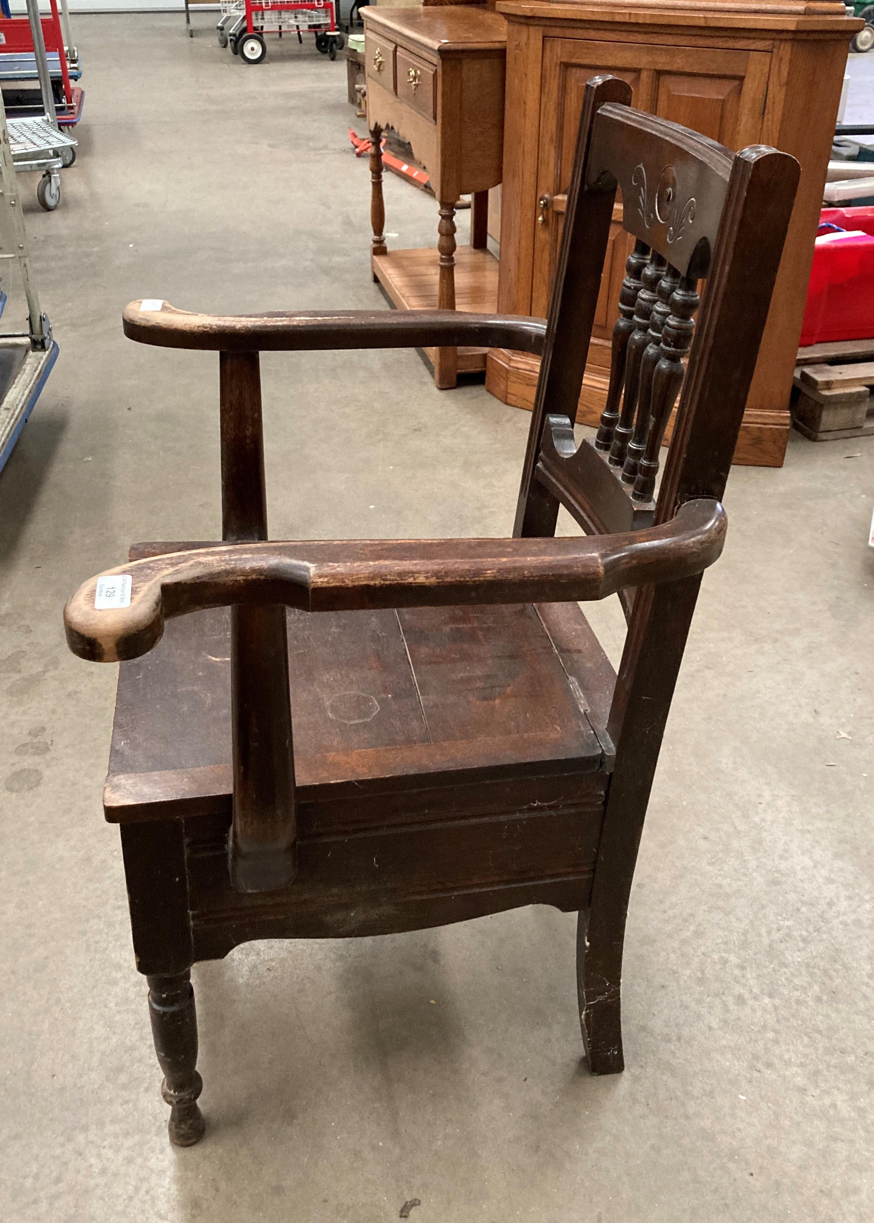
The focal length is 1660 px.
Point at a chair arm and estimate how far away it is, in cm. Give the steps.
Position in the image: (387, 574)
Opposite edges: (64, 613), (720, 544)
Size in pixels = √((720 − 64)² + (613 − 544)²) = 660 px
Real size ≈ 50.1 cm
Distance = focal length × real size / size in pixels = 1660 × 50.1 / 660 = 126.0 cm
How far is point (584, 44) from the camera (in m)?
2.753
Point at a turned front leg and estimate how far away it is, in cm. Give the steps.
Position in the image: (447, 291)
Opposite edges: (447, 203), (447, 389)
Size in pixels = 389 − 203 = 186 px
Real size ≈ 36.4 cm
Distance = focal length × real size / size in pixels = 1660 × 36.4 / 186 = 324.9 cm
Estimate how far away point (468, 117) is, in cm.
303.0
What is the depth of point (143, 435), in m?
3.140
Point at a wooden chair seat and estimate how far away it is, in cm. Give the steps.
Position in the image: (383, 761)
Opposite edges: (108, 775), (611, 753)
Size in pixels = √((611 − 108)² + (775 − 753)²) = 503 px
Real size ≈ 45.8 cm
Distance = focal length × real size / size in pixels = 1660 × 45.8 / 503 = 151.1 cm
